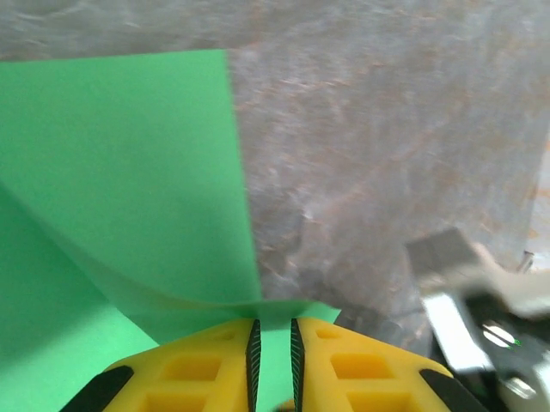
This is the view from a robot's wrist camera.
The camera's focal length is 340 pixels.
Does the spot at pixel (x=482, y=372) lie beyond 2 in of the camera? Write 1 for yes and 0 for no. 1
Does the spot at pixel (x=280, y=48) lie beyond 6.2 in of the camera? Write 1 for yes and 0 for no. 0
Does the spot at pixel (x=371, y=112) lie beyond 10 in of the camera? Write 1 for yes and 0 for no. 0
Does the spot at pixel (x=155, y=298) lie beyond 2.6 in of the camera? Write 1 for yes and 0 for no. 1
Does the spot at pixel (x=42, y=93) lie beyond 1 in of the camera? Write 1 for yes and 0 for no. 1
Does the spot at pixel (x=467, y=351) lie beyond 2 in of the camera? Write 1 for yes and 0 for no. 1
